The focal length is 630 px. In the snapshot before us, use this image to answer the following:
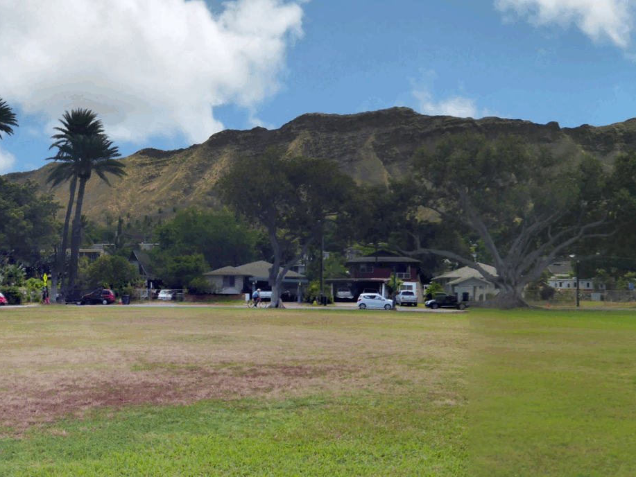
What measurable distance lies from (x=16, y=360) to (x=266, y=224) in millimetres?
50887

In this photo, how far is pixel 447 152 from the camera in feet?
198

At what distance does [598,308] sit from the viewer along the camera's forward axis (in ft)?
186

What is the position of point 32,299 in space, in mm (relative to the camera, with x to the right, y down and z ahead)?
(-32993, 7024, 73664)

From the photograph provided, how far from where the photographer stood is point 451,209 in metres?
64.4

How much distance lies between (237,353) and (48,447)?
1029 cm

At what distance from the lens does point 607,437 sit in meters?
7.46

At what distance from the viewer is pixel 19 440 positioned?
8.14 m

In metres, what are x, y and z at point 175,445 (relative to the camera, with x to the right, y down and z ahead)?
(-1.76, 2.56, 7.85)

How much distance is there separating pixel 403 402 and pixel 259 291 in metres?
66.5

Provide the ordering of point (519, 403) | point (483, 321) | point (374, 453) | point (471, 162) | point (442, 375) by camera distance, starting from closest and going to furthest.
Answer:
point (374, 453) < point (519, 403) < point (442, 375) < point (483, 321) < point (471, 162)

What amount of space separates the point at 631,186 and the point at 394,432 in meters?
59.0

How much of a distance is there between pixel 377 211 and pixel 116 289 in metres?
33.6

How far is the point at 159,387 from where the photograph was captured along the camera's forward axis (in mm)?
12085

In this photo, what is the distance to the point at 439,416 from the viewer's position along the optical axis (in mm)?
9226

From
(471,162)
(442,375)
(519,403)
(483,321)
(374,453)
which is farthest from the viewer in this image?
(471,162)

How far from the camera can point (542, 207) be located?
195ft

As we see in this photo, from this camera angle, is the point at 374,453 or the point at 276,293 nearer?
the point at 374,453

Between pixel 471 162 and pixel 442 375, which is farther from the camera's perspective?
pixel 471 162

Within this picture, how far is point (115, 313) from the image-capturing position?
46042 mm

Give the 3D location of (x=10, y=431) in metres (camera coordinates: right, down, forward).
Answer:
(-4.17, 2.61, 8.61)

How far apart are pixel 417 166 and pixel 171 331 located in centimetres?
4001

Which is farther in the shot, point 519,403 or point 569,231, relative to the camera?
point 569,231
